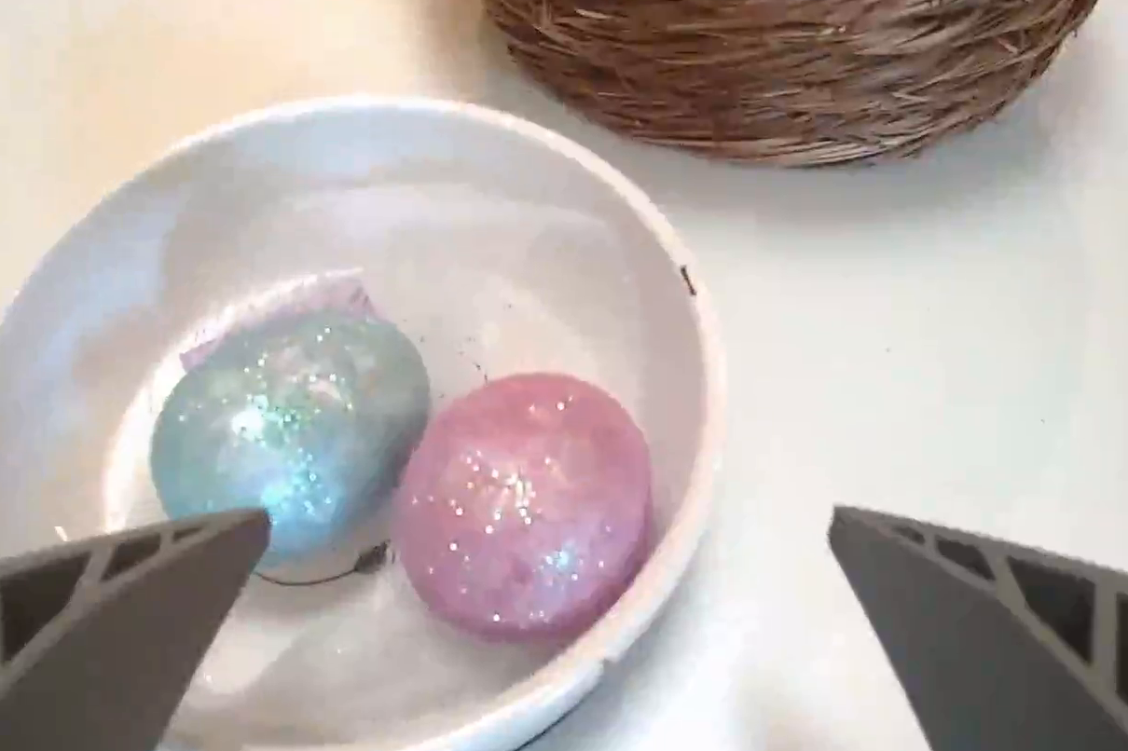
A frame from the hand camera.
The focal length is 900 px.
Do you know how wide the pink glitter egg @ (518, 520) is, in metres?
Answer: About 0.040 m.
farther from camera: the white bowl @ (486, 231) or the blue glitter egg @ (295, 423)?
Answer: The white bowl.
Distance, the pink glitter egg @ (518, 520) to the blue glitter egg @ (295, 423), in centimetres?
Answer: About 4.1 cm.
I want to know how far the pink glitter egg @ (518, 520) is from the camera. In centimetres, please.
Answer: About 13.4 cm.
